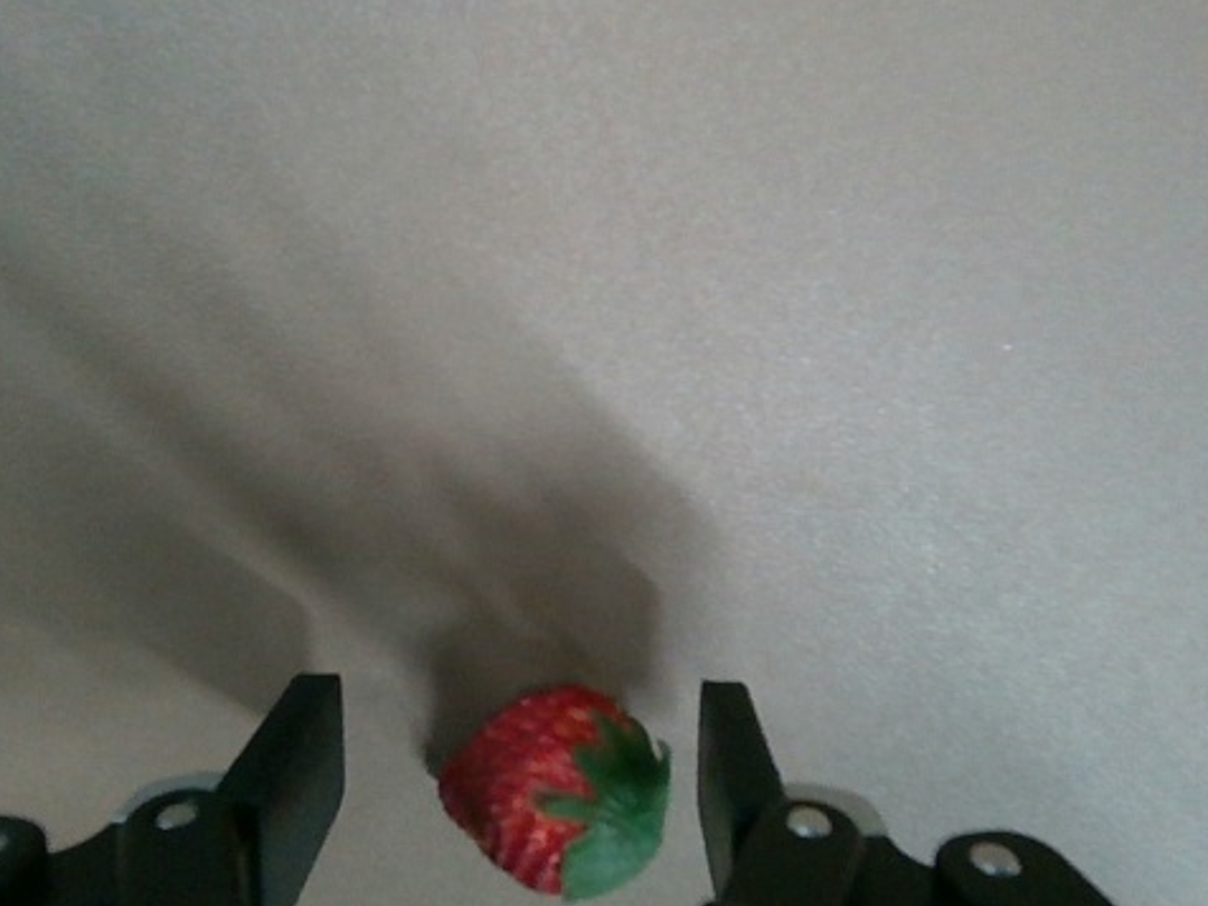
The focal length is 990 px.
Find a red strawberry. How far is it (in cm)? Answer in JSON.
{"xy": [559, 785], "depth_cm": 15.1}
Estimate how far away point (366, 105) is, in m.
0.14
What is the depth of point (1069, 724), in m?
0.18
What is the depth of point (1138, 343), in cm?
16.3
